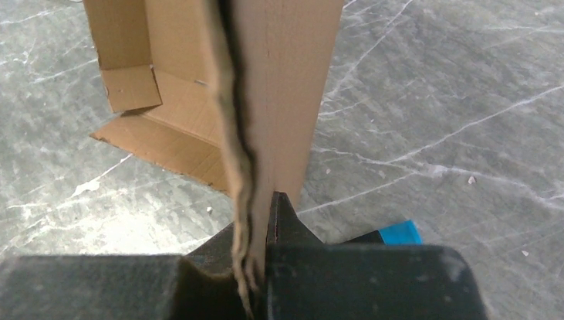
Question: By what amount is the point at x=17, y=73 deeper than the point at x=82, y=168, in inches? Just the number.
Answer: 3.0

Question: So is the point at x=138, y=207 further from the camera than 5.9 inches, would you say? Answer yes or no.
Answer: yes

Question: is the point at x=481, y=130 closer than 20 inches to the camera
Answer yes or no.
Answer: yes

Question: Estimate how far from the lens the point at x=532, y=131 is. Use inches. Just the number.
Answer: 13.2

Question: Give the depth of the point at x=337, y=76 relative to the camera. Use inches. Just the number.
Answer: 15.5

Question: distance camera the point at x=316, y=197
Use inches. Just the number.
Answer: 13.5

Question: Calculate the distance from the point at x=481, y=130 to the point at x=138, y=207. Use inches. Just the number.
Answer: 14.7

